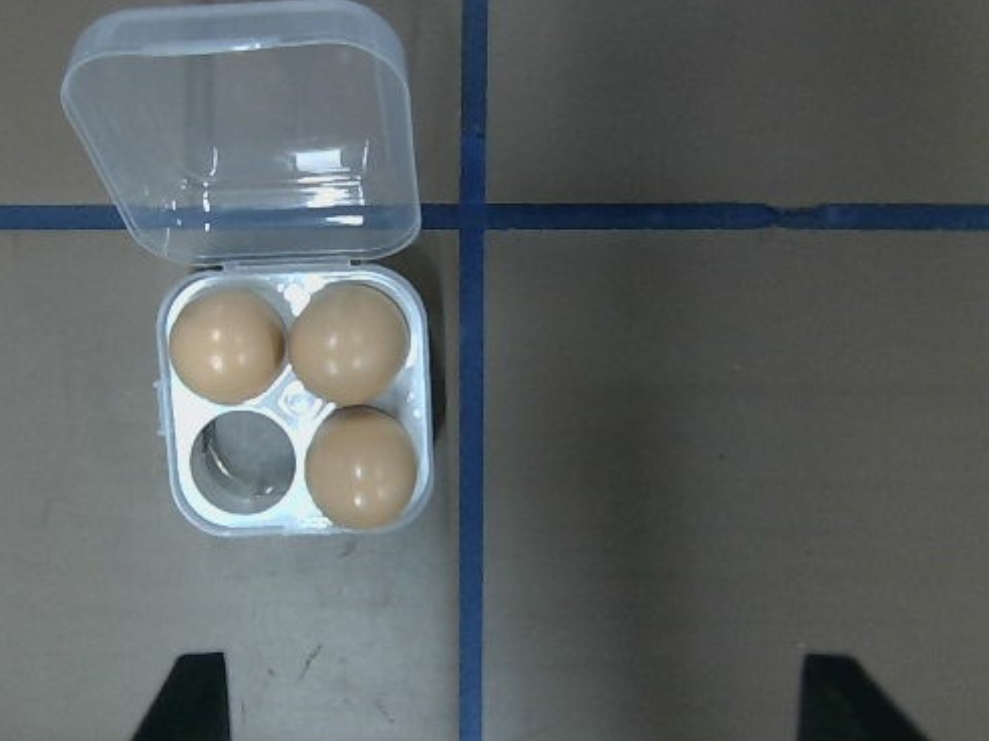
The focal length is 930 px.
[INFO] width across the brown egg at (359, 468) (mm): 40
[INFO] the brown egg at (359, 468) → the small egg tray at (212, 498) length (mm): 69
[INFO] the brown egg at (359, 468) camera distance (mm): 329
